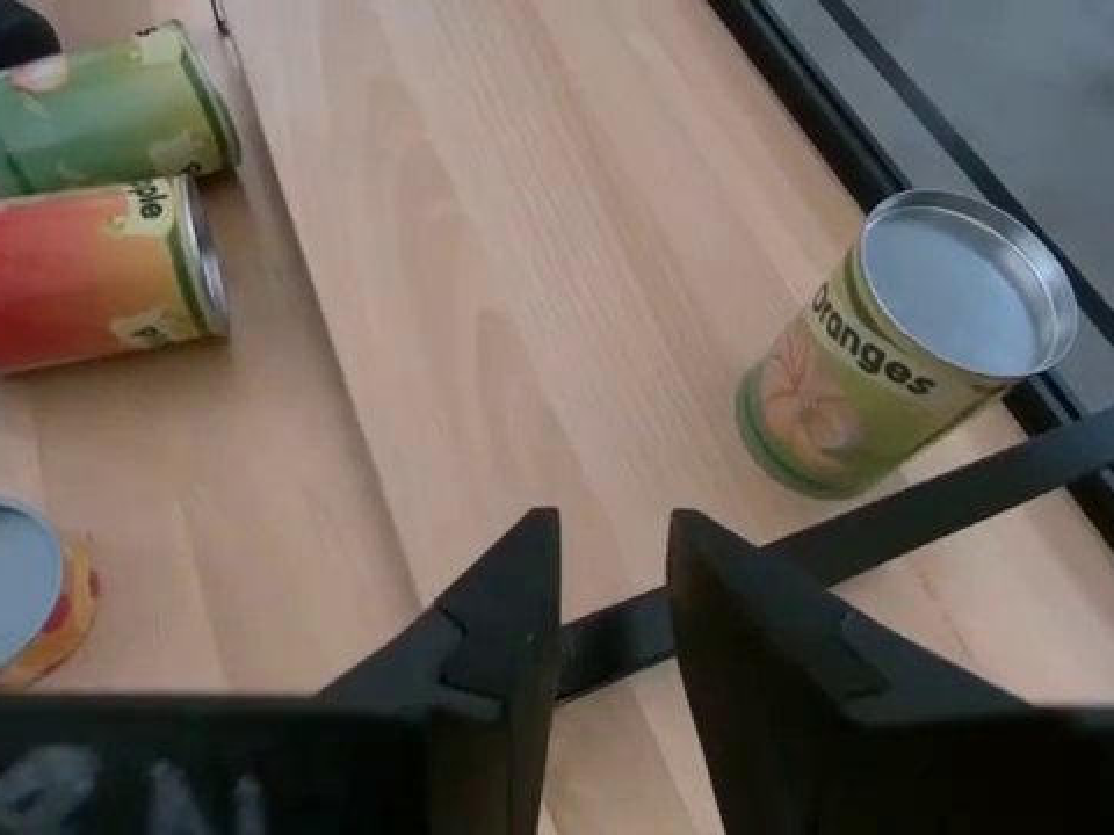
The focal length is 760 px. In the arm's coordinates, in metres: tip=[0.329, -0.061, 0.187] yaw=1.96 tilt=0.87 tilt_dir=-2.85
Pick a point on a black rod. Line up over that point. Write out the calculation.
Black rod: at (1010, 460)
Spot straight below the gripper: (586, 592)
Gap right in the picture: about 0.088 m
Gap up in the picture: about 0.031 m
Picture right, in the arm's axes = (cos(yaw), sin(yaw)) = (cos(1.96), sin(1.96)) = (-0.379, 0.925)
Picture up, in the arm's axes = (-sin(yaw), cos(yaw)) = (-0.925, -0.379)
Move = gap right * picture right + gap up * picture up = 0.088 * (-0.379, 0.925) + 0.031 * (-0.925, -0.379) = (-0.062, 0.070) m
New position = tip + move = (0.329, -0.061) + (-0.062, 0.070) = (0.267, 0.009) m
Length of the move = sqrt((-0.062)^2 + 0.070^2) = 0.094 m
Lined up before moving (within 0.02 m)? 0.094 >= 0.02, so no
